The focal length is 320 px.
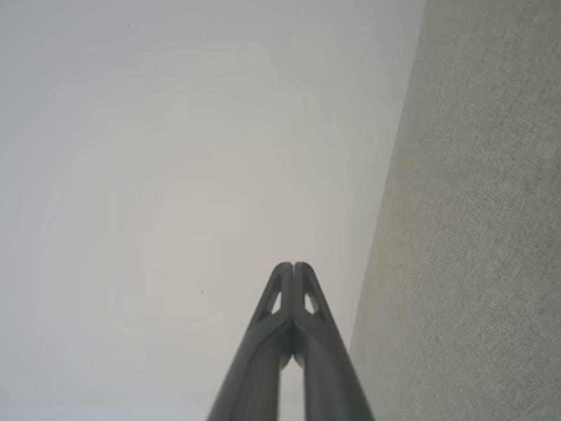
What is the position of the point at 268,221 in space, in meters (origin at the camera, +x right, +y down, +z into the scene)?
(-0.022, 0.021, 0.573)

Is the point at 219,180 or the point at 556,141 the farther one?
the point at 219,180

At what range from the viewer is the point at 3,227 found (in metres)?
0.52

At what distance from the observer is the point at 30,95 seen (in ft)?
1.47

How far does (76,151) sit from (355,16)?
1.491 feet

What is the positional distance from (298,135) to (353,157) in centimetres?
9.8

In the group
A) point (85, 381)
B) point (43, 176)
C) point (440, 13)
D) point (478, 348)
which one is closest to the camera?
point (478, 348)

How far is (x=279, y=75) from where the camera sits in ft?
1.58

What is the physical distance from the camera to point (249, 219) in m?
0.57

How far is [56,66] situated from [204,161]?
233 mm

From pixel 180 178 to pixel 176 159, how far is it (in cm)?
3.1

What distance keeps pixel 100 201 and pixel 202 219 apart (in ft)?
0.54

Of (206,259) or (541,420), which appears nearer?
(541,420)

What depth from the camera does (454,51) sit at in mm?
233

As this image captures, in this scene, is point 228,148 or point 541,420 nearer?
point 541,420

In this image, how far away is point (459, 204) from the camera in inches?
8.54

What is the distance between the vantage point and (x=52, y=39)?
1.411 ft

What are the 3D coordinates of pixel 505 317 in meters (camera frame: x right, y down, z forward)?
(0.123, 0.058, 0.170)

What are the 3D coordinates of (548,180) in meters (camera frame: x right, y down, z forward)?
(0.124, -0.014, 0.144)

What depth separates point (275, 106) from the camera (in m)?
0.50

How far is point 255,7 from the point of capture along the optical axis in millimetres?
448

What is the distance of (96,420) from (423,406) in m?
0.76

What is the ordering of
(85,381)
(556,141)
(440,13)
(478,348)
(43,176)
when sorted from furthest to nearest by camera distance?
(85,381)
(43,176)
(440,13)
(478,348)
(556,141)
